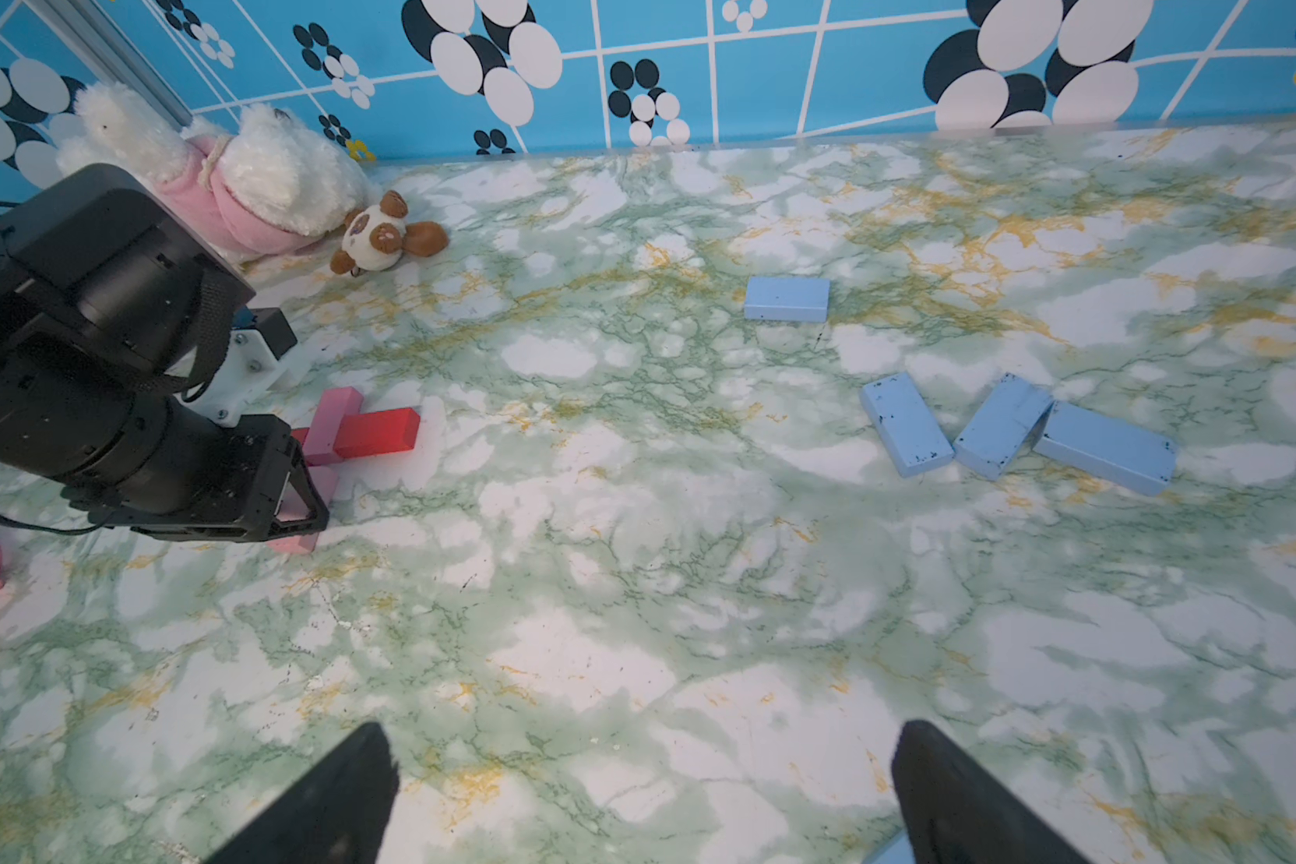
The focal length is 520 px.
Query: What width must the gripper clear to close on the light blue block at pixel (1128, 455)?
Options: 3.4 centimetres | 6.8 centimetres
Result: 3.4 centimetres
Query: which is nearer, the pink block at pixel (339, 400) or the light blue block at pixel (1128, 455)
Options: the pink block | the light blue block
Result: the light blue block
Query: Give the depth of the small brown-and-white plush dog at pixel (380, 238) relative to the camera.
Options: 69.3 centimetres | 35.3 centimetres | 25.2 centimetres | 49.5 centimetres
Result: 49.5 centimetres
